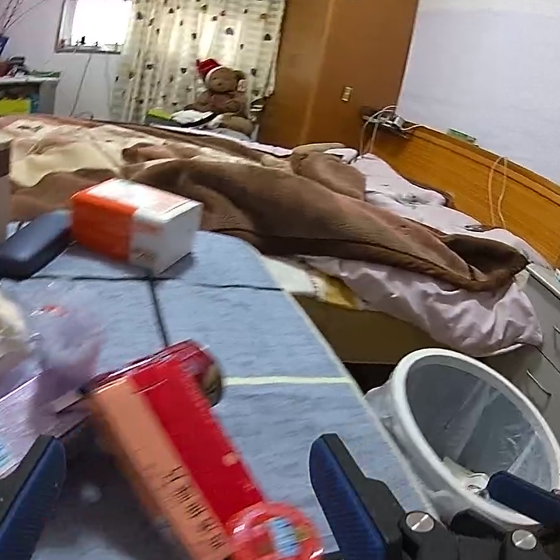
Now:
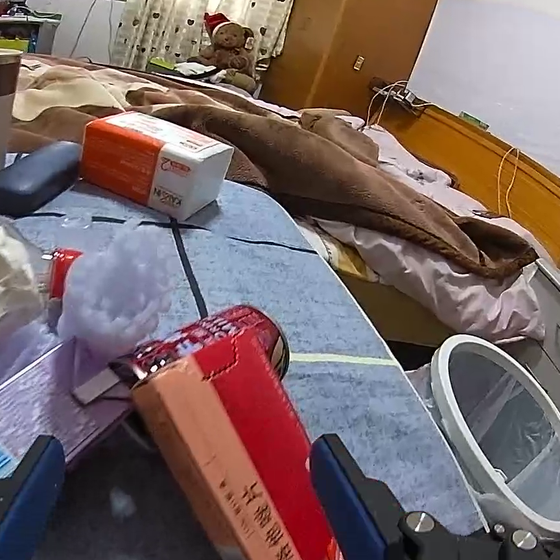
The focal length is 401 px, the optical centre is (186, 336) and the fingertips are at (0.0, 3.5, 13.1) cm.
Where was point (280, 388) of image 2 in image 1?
[201, 402]
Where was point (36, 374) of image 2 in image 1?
[24, 392]
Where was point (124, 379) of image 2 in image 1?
[84, 396]
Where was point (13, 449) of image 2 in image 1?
[6, 440]
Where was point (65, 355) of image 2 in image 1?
[44, 380]
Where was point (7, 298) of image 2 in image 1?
[3, 344]
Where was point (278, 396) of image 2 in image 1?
[197, 407]
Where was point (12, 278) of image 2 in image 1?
[6, 331]
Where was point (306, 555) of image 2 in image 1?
[227, 531]
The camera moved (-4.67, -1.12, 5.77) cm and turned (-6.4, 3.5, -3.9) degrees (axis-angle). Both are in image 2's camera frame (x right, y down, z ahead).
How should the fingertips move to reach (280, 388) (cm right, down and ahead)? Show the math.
In image 1: (201, 402)
Lens distortion: small
With the camera's turn undone = (201, 402) rotated by (6.4, -3.5, 3.9) degrees = (174, 357)
Disparity in x = 174 − 280 = -106 px
Pixels from centre = 174 − 186 = -12 px
Depth = (focal length × move right − pixels from centre × move ahead) ÷ disparity = (401 × (-4.67) − (-12) × 5.77) ÷ (-106) = (-1872.67 − (-69.24)) ÷ (-106) = -1803.43 ÷ (-106) = 17.0 cm
Right of the camera = (x − centre x) × depth ÷ focal length = (280 − 186) × 17.0 ÷ 401 = 4.0 cm
Down from the camera = (y − centre y) × depth ÷ focal length = (388 − 336) × 17.0 ÷ 401 = 2.2 cm
From the fingertips = (right, down, depth) − fingertips = (4.0, 2.2, 17.0) − (0.0, 3.5, 13.1) = (4.0, -1.3, 3.9) cm
Between the fingers? no
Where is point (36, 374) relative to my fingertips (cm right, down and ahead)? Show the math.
In image 1: (24, 392)
Lens distortion: too large to triangulate
Depth ≈ 13.1 cm
Right of the camera ≈ -5.2 cm
Down from the camera ≈ 1.3 cm
From the fingertips = (right, down, depth) − fingertips = (-5.2, 1.3, 13.1) − (0.0, 3.5, 13.1) = (-5.2, -2.2, 0.0) cm
Between the fingers? no
